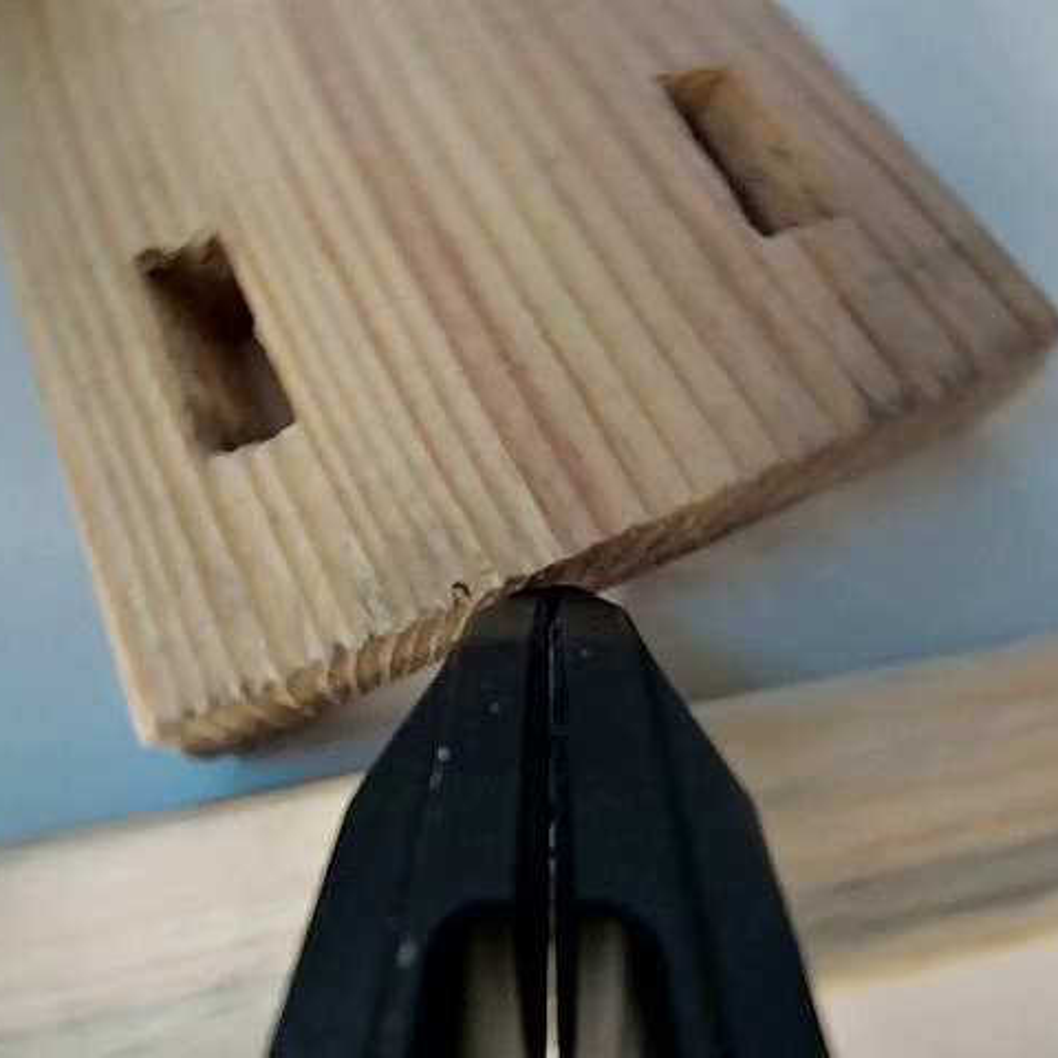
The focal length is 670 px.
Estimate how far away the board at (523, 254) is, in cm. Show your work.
Physical span ≈ 14.4 cm
Endpoints: (41, 388), (906, 148)
Span in pixels = √((906 - 41)² + (388 - 148)²) = 898 px
Depth = focal length · physical span / span in pixels = 670 · 14.4 / 898 = 10.7 cm
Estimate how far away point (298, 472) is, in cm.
9.7
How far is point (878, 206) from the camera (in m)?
0.107
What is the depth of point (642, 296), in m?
0.102
